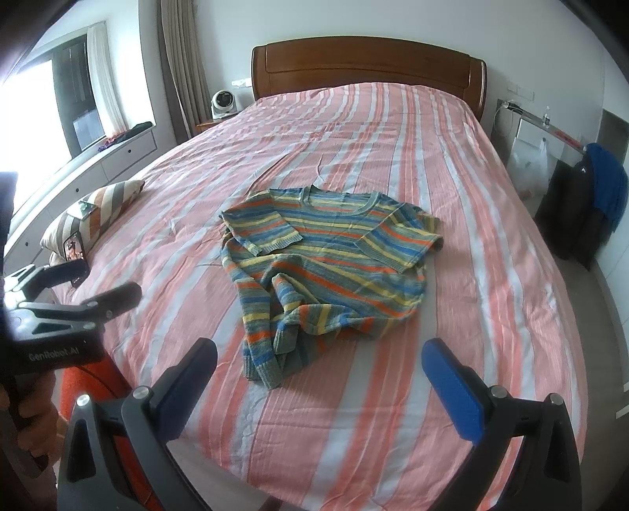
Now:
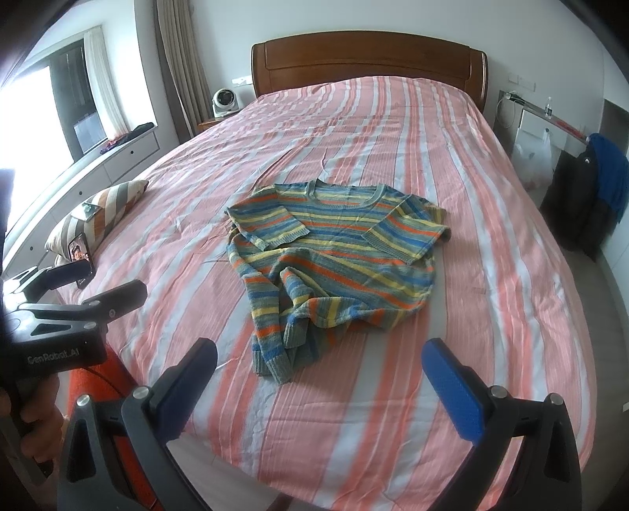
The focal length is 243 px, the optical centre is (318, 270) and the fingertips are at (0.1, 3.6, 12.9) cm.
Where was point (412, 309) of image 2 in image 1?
[403, 317]
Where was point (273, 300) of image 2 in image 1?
[265, 306]
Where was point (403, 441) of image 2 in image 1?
[391, 447]
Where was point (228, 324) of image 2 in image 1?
[220, 327]
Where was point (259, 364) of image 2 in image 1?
[249, 369]
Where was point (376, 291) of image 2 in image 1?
[366, 299]
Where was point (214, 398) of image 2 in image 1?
[205, 401]
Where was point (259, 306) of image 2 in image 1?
[250, 311]
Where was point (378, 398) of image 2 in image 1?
[367, 405]
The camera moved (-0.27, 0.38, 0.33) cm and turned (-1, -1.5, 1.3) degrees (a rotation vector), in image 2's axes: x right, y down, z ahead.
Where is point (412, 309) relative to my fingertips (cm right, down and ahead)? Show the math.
Same point in image 1: (403, 317)
Lens distortion: small
Corrected for the turn = (403, 317) rotated by (1, 1.5, -1.3) degrees = (411, 311)
Parallax in y = 311 - 309 = 2 px, too small to triangulate
Estimated depth ≈ 31.4 cm
Right of the camera ≈ 13.0 cm
Down from the camera ≈ 5.3 cm
Offset = (right, down, depth) - fingertips = (13.0, 5.3, 31.4) - (0.1, 3.6, 12.9) = (12.9, 1.7, 18.5) cm
Between the fingers? no
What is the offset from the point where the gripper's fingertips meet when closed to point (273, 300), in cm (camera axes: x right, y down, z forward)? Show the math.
Same point in image 1: (265, 306)
Lens distortion: small
Corrected for the turn = (265, 306) rotated by (1, 1.5, -1.3) degrees = (273, 303)
Parallax in y = 303 - 300 = 3 px, too small to triangulate
Estimated depth ≈ 30.5 cm
Right of the camera = (x - centre x) × depth / focal length = (273 - 318) × 30.5 / 243 = -5.6 cm
Down from the camera = (y - centre y) × depth / focal length = (300 - 270) × 30.5 / 243 = 3.8 cm
Offset = (right, down, depth) - fingertips = (-5.6, 3.8, 30.5) - (0.1, 3.6, 12.9) = (-5.7, 0.2, 17.6) cm
Between the fingers? no
